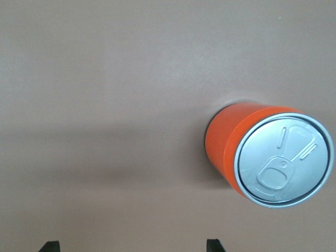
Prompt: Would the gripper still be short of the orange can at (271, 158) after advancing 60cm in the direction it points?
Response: nope

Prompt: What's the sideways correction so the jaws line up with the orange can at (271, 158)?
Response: 21.6cm to the right

